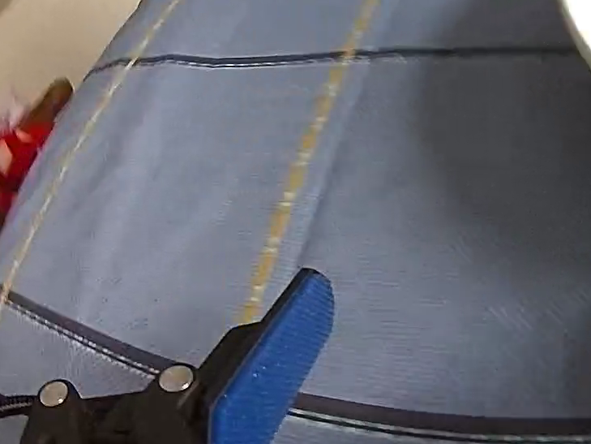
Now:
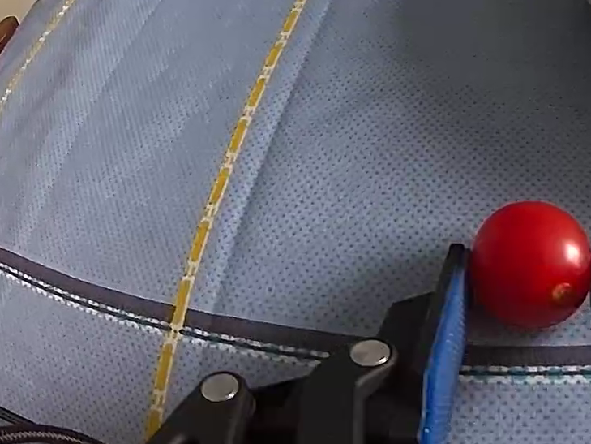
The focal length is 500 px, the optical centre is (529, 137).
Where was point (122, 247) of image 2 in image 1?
[177, 321]
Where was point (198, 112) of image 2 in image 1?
[242, 197]
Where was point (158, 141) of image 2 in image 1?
[207, 224]
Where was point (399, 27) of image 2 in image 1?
[426, 109]
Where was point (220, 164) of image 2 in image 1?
[264, 248]
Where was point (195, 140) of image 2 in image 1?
[241, 224]
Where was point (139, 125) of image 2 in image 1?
[188, 208]
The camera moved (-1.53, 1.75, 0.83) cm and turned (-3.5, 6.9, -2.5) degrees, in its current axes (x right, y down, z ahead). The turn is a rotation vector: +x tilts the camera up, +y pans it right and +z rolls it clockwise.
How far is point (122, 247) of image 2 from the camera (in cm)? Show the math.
Match in image 1: (177, 321)
Lens distortion: too large to triangulate
Depth: about 11.8 cm
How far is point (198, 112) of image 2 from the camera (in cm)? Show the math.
Match in image 1: (242, 197)
Lens distortion: too large to triangulate
Depth: about 15.5 cm
